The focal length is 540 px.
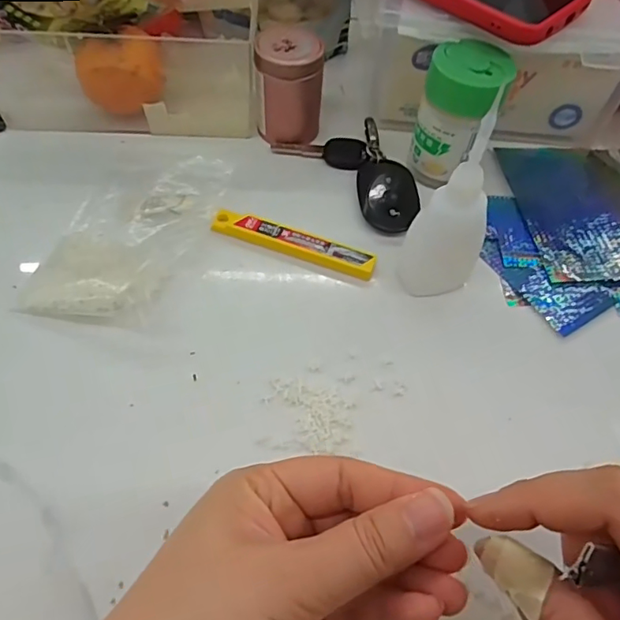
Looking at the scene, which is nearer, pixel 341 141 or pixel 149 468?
pixel 149 468

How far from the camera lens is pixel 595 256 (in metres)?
0.332

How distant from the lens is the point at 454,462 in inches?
10.22

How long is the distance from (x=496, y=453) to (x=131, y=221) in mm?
241

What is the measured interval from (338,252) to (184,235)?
93 millimetres

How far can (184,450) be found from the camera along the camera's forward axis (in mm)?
258

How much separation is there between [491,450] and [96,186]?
0.282 meters

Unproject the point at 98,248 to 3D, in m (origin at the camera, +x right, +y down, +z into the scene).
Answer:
(-0.122, -0.035, 0.311)

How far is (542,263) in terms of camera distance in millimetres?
328

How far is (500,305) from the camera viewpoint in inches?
12.37

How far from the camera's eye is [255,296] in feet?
0.997

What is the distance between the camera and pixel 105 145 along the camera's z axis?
1.209 ft

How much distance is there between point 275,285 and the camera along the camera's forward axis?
0.308 metres

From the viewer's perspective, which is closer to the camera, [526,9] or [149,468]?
[149,468]

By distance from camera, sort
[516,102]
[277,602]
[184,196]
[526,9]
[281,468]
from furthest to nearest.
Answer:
[526,9], [516,102], [184,196], [281,468], [277,602]

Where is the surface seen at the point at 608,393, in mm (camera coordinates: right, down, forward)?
(157, 44, 283)

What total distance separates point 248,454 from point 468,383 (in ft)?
0.394

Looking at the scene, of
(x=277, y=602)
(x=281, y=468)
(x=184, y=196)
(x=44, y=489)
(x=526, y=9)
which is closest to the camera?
(x=277, y=602)

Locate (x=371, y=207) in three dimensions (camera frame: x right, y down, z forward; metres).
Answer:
(0.039, -0.064, 0.339)

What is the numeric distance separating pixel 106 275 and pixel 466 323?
20.4 centimetres

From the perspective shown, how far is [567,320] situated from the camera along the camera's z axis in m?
0.308

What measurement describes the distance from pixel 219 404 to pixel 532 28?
0.882 feet

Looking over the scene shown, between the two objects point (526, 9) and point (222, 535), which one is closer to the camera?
point (222, 535)
